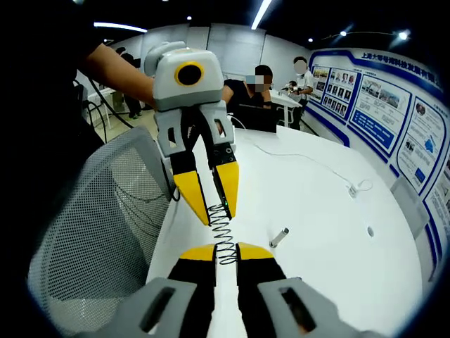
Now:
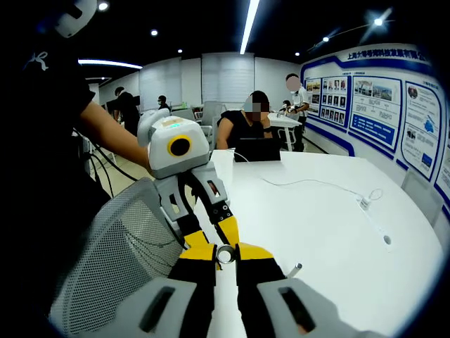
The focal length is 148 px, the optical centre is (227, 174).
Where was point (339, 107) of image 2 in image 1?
[342, 99]
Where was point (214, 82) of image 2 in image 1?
[219, 52]
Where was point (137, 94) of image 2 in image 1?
[138, 57]
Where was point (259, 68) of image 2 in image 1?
[268, 45]
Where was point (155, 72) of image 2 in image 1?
[159, 36]
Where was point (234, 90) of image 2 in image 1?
[239, 62]
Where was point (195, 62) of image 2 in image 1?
[203, 30]
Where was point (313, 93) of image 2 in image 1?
[319, 80]
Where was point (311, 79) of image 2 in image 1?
[320, 66]
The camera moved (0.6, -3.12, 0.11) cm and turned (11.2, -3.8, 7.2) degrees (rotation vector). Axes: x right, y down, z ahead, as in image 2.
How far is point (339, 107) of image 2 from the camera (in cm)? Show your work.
Same point in image 1: (342, 99)
Lens distortion: too large to triangulate
Depth ≈ 215.3 cm
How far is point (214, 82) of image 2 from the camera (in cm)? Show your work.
Same point in image 1: (219, 52)
Lens distortion: too large to triangulate
Depth ≈ 386.0 cm
